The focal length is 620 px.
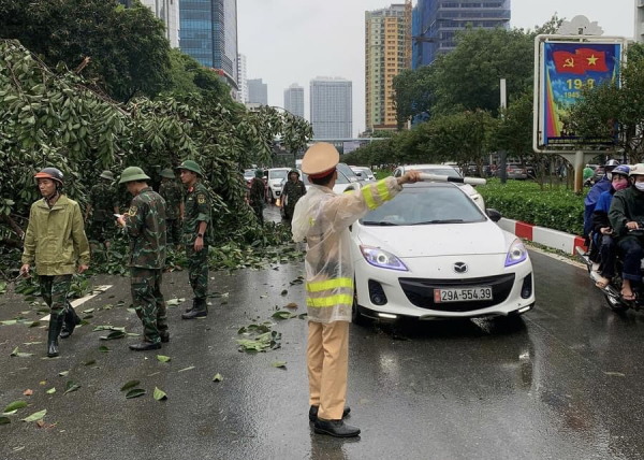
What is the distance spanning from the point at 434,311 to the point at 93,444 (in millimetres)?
3172

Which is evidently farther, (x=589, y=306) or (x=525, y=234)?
(x=525, y=234)

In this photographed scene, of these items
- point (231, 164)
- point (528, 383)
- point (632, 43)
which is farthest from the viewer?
point (632, 43)

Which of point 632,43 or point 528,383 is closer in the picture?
point 528,383

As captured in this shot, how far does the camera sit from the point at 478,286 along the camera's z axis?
577cm

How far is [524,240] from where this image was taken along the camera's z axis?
1351 centimetres

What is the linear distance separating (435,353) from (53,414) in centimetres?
312

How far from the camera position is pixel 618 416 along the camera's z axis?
402 cm

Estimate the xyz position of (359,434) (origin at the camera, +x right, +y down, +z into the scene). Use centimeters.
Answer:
(23, 128, 386)

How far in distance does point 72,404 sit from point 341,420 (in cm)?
211

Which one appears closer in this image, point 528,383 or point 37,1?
point 528,383

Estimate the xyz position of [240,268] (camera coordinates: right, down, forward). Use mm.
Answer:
(-1422, 669, 10867)

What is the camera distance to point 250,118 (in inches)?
531

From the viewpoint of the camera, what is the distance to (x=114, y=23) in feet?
94.0

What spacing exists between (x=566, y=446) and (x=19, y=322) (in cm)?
620

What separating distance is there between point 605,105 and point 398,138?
128 feet

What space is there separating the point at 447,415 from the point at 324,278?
4.09 ft

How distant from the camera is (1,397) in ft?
15.8

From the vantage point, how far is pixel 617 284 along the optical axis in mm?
6945

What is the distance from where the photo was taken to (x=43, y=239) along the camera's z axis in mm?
5887

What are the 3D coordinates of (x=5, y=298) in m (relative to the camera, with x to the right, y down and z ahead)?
(-4.48, 0.97, 8.77)

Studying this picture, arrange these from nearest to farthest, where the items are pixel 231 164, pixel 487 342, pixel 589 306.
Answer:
1. pixel 487 342
2. pixel 589 306
3. pixel 231 164

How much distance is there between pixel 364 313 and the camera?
19.9 ft
